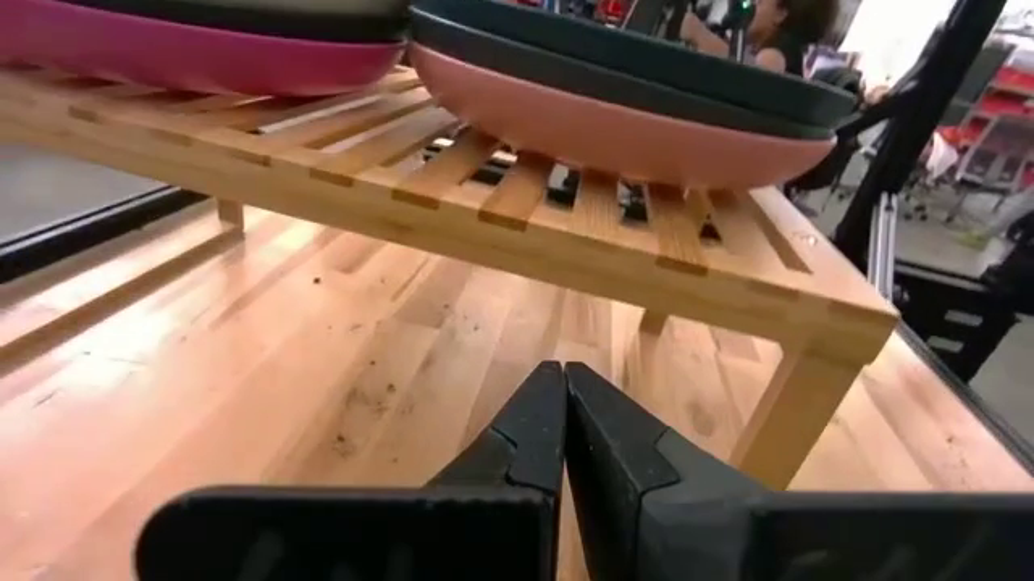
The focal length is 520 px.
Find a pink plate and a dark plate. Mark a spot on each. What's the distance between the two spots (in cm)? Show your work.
Pink plate: at (643, 146), depth ≈ 18.6 cm
Dark plate: at (493, 54), depth ≈ 18.0 cm
Difference across the image ≈ 6.1 cm
Depth difference = 18.6 - 18.0 = 0.6 cm
Total distance = √(difference across the image² + depth difference²) = √(6.1² + 0.6²) = 6.1 cm
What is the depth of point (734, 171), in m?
0.193
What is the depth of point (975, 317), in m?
0.737
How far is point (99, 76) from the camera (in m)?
0.189
